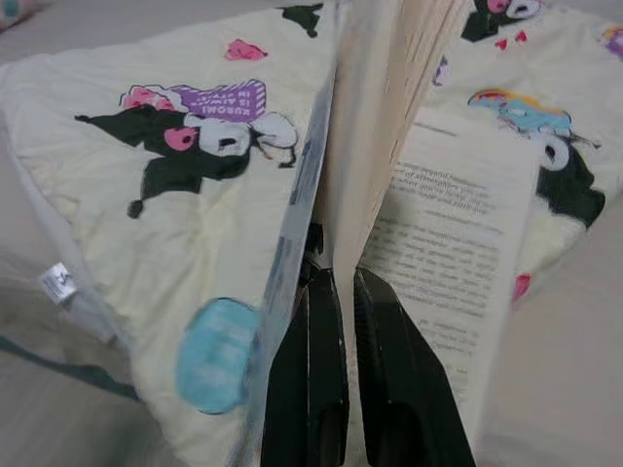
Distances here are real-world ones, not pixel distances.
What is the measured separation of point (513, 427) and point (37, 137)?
58.5 cm

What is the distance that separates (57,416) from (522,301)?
0.877 meters

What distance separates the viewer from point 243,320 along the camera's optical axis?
1.164 feet

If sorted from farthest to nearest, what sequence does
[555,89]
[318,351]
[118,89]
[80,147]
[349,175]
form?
[555,89]
[118,89]
[80,147]
[349,175]
[318,351]

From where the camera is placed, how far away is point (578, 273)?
19.00 inches

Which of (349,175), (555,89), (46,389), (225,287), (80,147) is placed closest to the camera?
(349,175)

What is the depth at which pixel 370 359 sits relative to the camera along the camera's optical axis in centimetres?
7.7

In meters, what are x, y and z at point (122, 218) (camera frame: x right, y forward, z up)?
(-0.184, 0.393, 0.017)

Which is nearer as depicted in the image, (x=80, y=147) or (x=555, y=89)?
(x=80, y=147)

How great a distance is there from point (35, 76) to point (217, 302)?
0.429 m

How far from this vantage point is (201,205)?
1.376 ft

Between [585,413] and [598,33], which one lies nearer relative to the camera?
[585,413]

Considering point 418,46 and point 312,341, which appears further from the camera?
point 418,46

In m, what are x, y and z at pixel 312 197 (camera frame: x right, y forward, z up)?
(0.001, 0.118, 0.011)

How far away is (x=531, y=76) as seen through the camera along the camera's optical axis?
26.69 inches

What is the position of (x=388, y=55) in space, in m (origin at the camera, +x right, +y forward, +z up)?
(0.019, 0.096, 0.043)

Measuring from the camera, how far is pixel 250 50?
2.092 feet

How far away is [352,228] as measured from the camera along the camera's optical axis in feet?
0.320

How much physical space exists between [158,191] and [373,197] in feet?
1.184

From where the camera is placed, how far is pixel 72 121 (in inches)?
19.00

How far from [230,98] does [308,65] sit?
6.16 inches

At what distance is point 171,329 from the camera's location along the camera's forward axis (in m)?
0.349

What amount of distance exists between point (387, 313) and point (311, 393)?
2.4cm
